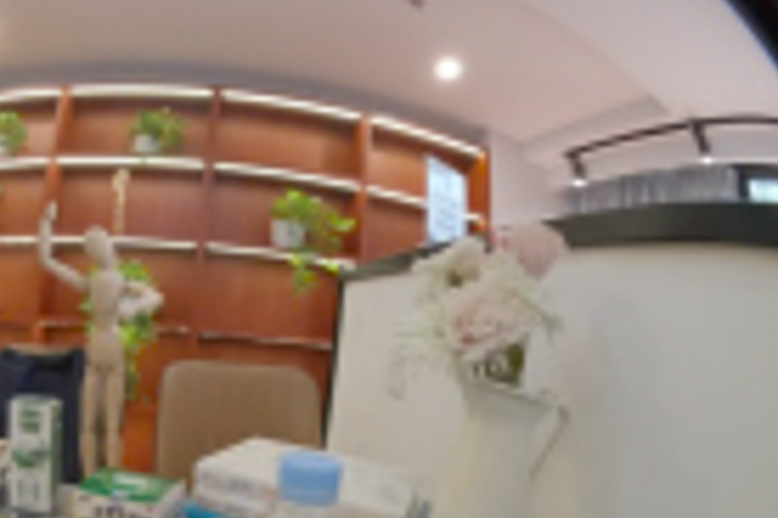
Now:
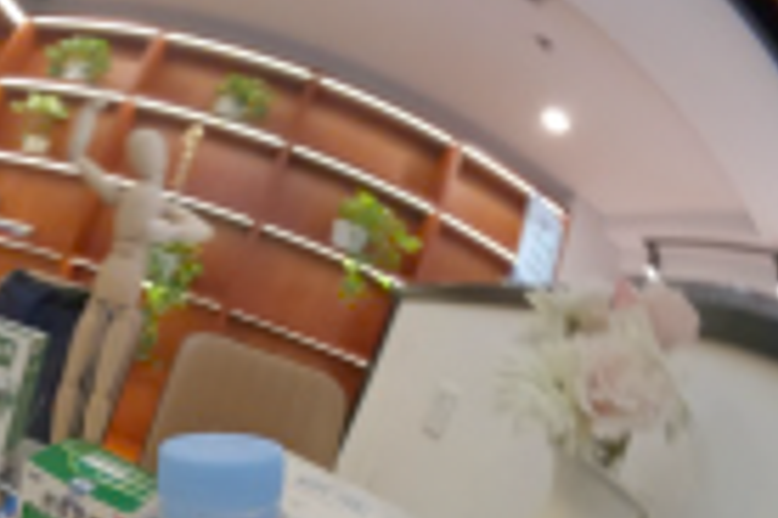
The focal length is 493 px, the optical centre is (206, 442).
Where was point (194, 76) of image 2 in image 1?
[106, 122]
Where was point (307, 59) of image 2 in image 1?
[205, 78]
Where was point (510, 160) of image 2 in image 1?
[418, 118]
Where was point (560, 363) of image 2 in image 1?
[438, 315]
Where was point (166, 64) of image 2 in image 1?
[78, 118]
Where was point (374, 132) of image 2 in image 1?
[285, 129]
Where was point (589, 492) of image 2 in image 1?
[495, 404]
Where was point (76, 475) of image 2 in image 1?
[113, 490]
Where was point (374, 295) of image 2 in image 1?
[325, 281]
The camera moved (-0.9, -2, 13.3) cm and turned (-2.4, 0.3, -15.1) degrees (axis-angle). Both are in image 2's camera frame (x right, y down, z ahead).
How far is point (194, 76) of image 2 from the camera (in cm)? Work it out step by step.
In image 1: (106, 122)
Lens distortion: too large to triangulate
Estimated depth: about 200.2 cm
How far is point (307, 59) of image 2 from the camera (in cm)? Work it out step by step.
In image 1: (205, 78)
Lens distortion: too large to triangulate
Estimated depth: about 183.0 cm
